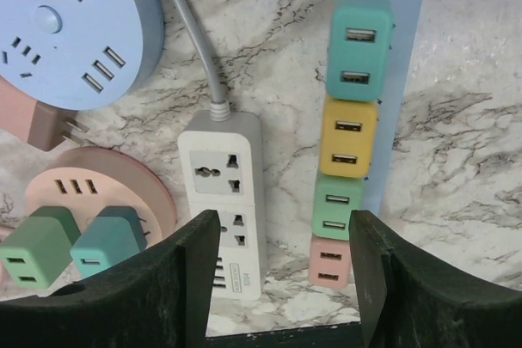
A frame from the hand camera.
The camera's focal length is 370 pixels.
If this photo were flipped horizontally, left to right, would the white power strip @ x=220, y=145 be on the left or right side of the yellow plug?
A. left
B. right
B.
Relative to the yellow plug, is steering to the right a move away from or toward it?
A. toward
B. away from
A.
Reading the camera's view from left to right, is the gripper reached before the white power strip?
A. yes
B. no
B.
